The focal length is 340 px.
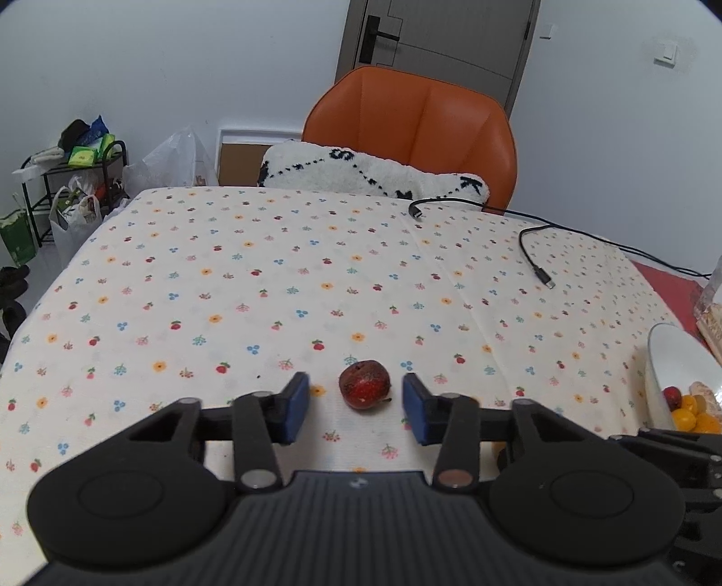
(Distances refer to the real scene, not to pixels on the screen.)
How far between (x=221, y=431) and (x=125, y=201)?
154.3 centimetres

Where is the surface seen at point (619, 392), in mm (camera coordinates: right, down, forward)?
(212, 74, 204)

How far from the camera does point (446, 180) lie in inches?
25.70

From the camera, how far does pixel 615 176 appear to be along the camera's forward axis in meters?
0.855

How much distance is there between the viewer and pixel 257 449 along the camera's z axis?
0.236ft

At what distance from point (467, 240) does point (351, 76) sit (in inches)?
22.66

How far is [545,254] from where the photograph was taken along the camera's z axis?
0.360 meters

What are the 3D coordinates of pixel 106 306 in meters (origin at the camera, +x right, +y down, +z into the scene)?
(-0.172, 0.003, 0.182)

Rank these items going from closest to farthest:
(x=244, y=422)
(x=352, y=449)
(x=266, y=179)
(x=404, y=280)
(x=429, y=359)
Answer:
1. (x=244, y=422)
2. (x=352, y=449)
3. (x=429, y=359)
4. (x=404, y=280)
5. (x=266, y=179)

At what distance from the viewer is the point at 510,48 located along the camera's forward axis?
1175 mm

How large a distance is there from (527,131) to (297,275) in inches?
61.71

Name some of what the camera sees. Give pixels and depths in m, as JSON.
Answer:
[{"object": "dark red wrinkled fruit", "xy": [365, 384], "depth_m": 0.157}, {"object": "orange chair", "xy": [419, 121], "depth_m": 0.703}]

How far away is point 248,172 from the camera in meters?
1.378

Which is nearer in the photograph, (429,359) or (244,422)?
(244,422)

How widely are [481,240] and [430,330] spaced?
0.175 meters

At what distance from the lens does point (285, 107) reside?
1.317 metres

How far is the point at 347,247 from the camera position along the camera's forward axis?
28.5 cm

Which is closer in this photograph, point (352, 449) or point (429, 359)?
point (352, 449)
